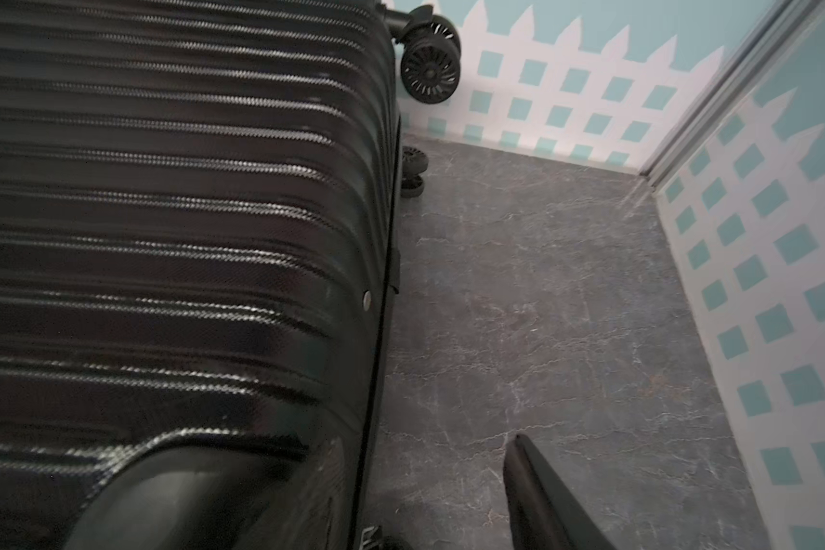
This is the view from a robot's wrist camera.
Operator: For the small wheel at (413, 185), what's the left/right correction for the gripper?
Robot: 0.018 meters to the left
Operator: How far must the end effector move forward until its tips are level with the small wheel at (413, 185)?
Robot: ~0.384 meters
